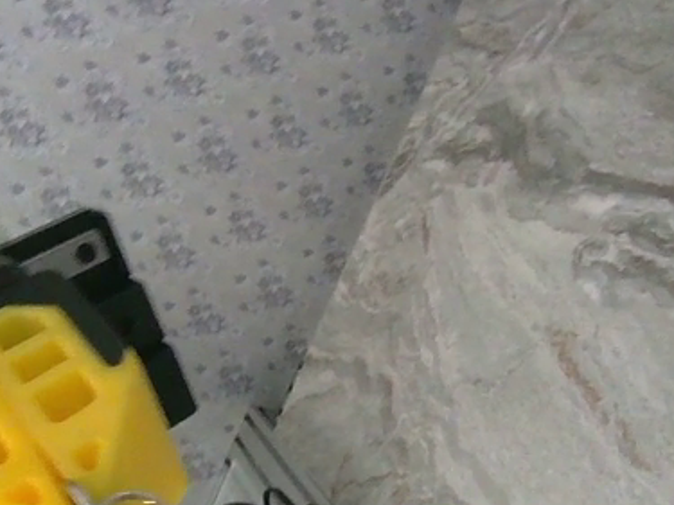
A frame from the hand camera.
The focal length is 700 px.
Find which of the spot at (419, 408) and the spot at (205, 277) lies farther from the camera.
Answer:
spot at (205, 277)
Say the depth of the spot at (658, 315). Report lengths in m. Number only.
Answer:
0.429
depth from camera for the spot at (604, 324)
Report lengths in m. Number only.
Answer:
0.458
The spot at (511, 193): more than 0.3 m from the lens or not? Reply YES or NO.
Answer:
YES
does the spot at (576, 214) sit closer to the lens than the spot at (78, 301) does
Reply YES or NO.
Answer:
NO
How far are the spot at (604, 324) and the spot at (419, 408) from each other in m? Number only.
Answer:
0.176
